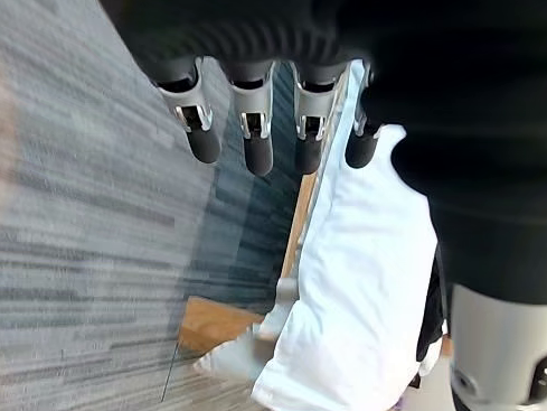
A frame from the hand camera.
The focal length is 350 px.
> What's the camera depth reading for the spot at pixel [379, 63]?
(A) 29 mm (B) 63 mm
(B)
> What's the camera depth reading for the spot at pixel [50, 146]?
(A) 1863 mm (B) 1073 mm (C) 618 mm (D) 3235 mm
(C)
> What's the camera depth reading for the spot at pixel [481, 118]?
(A) 117 mm (B) 25 mm (C) 12 mm (D) 54 mm
(D)
> What's the camera depth reading for the spot at pixel [406, 319]?
(A) 156 mm (B) 254 mm (C) 677 mm (D) 415 mm
(C)
> What's the camera depth reading for the spot at pixel [260, 27]?
(A) 74 mm (B) 138 mm
(A)
> What's the camera depth reading for the spot at pixel [148, 306]?
(A) 791 mm (B) 396 mm
(A)
> Is it more than 50 mm from the camera to the spot at pixel [487, 346]?
(A) No (B) Yes
(B)
